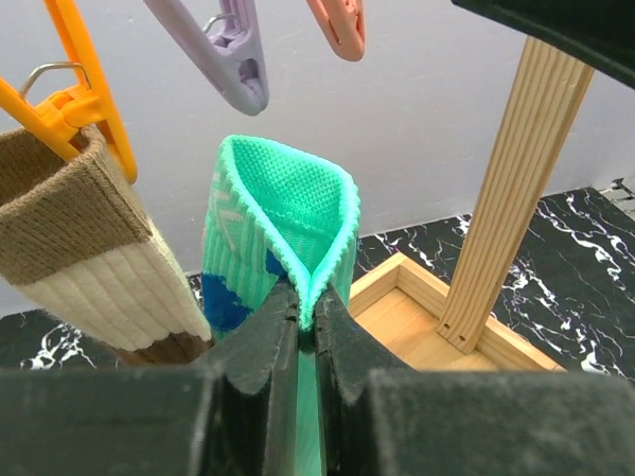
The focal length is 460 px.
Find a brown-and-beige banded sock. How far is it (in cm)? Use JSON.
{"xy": [42, 213], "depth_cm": 11.1}
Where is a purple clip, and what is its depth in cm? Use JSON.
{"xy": [227, 52], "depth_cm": 14.4}
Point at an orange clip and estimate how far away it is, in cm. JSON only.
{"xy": [76, 107], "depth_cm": 11.2}
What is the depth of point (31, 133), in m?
0.119
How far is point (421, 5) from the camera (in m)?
0.499
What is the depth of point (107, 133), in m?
0.119
